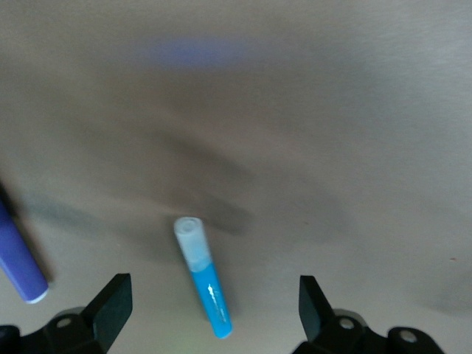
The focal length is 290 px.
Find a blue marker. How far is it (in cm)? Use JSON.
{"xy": [189, 230], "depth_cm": 16.7}
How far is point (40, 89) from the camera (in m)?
0.118
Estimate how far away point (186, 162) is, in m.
0.144
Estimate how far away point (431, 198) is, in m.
0.170
